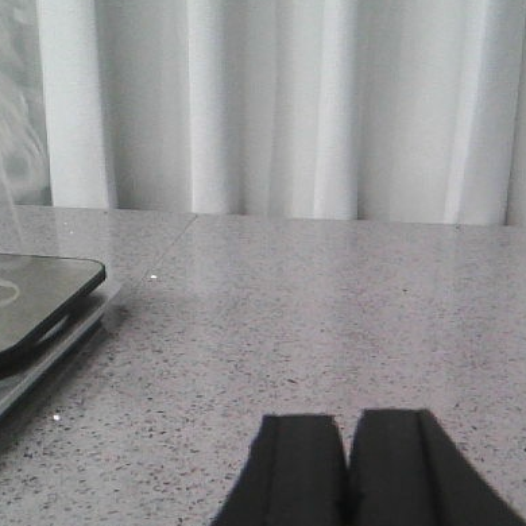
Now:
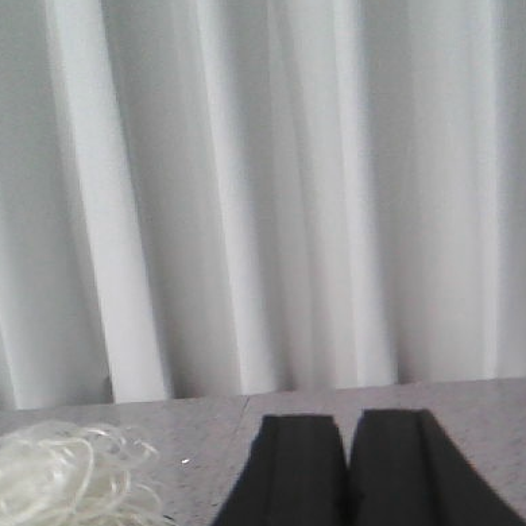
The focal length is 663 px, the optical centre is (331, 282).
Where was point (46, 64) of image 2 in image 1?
out of view
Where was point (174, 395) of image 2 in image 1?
[117, 206]
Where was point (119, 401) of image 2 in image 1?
[57, 204]
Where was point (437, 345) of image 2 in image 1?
[400, 188]
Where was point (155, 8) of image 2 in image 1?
out of view
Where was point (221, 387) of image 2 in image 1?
[169, 207]
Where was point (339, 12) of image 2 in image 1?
out of view
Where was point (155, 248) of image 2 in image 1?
[109, 38]
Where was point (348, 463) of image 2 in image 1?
on the gripper
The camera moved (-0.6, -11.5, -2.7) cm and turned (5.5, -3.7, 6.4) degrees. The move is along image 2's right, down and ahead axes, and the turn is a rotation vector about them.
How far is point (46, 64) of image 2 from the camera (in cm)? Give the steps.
Match in image 1: out of view, so can't triangulate
Estimated depth: about 69.1 cm
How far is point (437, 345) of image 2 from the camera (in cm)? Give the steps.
Match in image 1: (400, 188)
Lens distortion: small
With the camera's turn undone = (400, 188) rotated by (-5.5, 3.7, -6.4) degrees = (435, 242)
Parallax in y = 242 - 345 = -103 px
Pixels from centre = 242 - 282 = -40 px
Depth = (focal length * move down - pixels from centre * move ahead) / parallax = (663 * (-11.5) - (-40) * (-2.7)) / (-103) = (-7624.5 - 108) / (-103) = -7732.5 / (-103) = 75.1 cm
